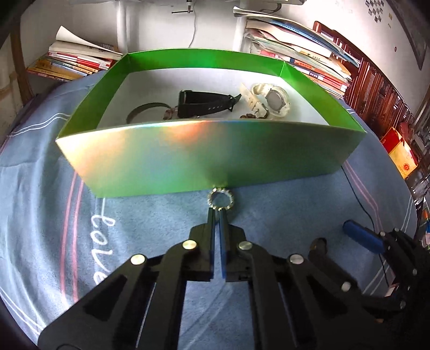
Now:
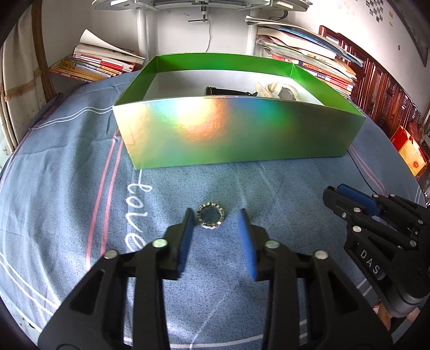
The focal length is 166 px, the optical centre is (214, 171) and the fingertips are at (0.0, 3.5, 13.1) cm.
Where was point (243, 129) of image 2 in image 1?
[219, 154]
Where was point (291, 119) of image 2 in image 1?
[276, 141]
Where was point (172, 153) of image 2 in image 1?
[135, 181]
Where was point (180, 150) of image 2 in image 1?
[144, 179]
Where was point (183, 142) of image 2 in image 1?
[147, 171]
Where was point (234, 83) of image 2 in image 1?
[216, 82]
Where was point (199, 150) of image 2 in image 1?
[166, 178]
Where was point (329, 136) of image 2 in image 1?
[323, 156]
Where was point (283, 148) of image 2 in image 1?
[266, 172]
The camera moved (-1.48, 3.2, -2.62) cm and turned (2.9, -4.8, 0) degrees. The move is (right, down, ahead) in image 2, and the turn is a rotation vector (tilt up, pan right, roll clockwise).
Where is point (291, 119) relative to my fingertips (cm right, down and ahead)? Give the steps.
In image 1: (276, 141)
Lens distortion: too large to triangulate
Depth by eye ≈ 13.1 cm
Right of the camera ≈ 6.8 cm
Down from the camera ≈ -4.6 cm
Offset = (right, down, depth) - fingertips = (6.8, -4.6, 13.1) - (0.0, 3.5, 13.1) = (6.8, -8.1, 0.0) cm
Between the fingers? no
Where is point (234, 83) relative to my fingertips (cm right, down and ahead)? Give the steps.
In image 1: (216, 82)
Lens distortion: too large to triangulate
Depth by eye ≈ 28.6 cm
Right of the camera ≈ 3.8 cm
Down from the camera ≈ -17.0 cm
Offset = (right, down, depth) - fingertips = (3.8, -17.0, 28.6) - (0.0, 3.5, 13.1) = (3.8, -20.5, 15.5) cm
Between the fingers? no
